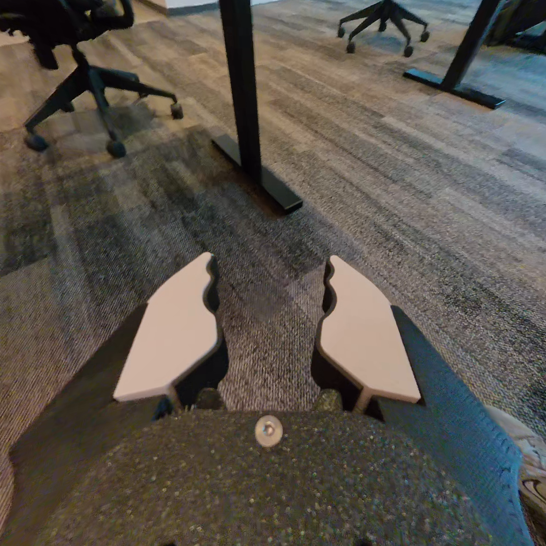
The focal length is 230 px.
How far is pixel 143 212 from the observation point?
80.8 cm

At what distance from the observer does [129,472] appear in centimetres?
4.3

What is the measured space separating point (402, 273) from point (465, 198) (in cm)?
44.6

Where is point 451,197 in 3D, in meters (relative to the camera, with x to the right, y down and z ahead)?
(0.644, -0.271, 0.825)

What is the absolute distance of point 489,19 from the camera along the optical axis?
1.04 m

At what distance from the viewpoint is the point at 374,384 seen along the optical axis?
2.45 inches

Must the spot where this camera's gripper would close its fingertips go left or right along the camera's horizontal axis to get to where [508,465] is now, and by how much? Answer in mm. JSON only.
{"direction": "right", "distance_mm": 359}

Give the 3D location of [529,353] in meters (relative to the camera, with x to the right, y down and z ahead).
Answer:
(0.596, 0.187, 0.532)

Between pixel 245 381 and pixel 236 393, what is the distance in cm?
3.0

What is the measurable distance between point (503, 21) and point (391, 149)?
1.75 m

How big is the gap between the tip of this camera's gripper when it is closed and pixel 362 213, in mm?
745

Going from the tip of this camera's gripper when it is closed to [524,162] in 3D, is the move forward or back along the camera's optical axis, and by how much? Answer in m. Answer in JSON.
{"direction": "forward", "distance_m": 0.783}

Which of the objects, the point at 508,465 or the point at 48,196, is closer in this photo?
the point at 508,465

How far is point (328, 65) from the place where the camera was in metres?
1.55

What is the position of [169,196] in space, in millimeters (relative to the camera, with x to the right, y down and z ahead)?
(-384, -286, 854)

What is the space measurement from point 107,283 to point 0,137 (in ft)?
3.88

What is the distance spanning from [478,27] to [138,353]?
1847 millimetres

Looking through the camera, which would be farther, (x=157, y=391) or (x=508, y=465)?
(x=508, y=465)

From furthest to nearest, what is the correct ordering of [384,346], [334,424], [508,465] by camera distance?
[508,465]
[384,346]
[334,424]

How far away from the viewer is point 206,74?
1.51 m

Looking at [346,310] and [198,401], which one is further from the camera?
[346,310]

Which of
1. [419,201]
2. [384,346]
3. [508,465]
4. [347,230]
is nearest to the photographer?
[384,346]

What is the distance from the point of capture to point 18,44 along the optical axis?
1934 mm

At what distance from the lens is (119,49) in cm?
182.2

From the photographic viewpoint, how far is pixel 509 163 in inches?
36.43

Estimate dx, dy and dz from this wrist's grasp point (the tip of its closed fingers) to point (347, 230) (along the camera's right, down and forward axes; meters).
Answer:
(0.245, -0.130, 0.605)

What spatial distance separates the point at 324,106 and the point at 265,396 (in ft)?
4.60
